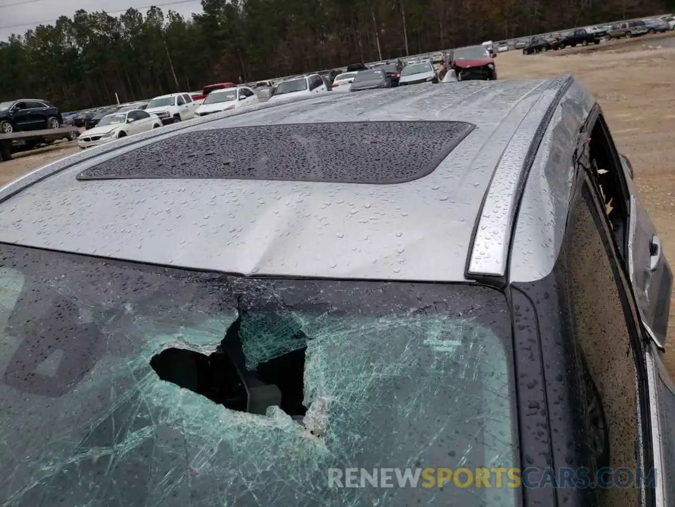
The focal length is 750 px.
the roof rail seen at x=511, y=185 depth: 3.16 meters
